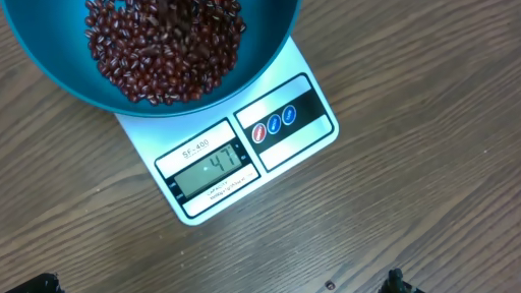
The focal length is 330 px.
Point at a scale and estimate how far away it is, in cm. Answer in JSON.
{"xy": [216, 151], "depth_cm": 26.3}
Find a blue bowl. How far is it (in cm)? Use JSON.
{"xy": [46, 14], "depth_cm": 20.6}
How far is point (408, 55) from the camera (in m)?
0.295
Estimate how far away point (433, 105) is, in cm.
29.6
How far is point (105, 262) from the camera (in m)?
0.275
